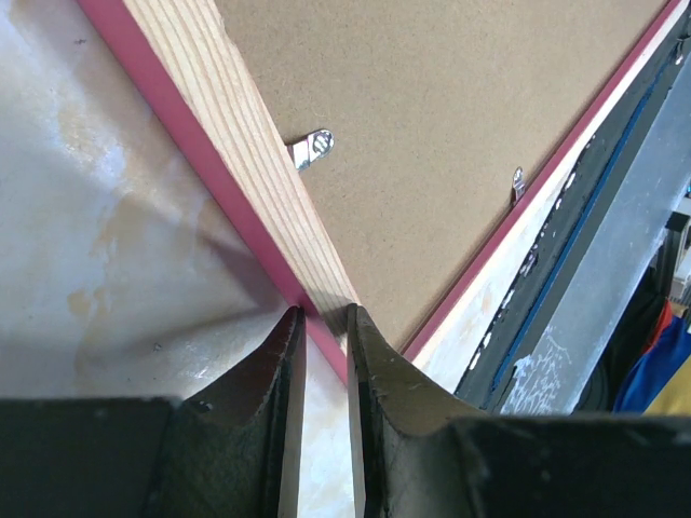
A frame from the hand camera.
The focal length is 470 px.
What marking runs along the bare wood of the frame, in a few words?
Fine parallel grain lines
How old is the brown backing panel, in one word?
Unknown
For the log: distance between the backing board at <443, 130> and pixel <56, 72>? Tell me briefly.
Somewhere around 139 millimeters.
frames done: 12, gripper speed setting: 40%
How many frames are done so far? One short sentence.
12 frames are done so far.
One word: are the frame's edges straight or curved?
Straight
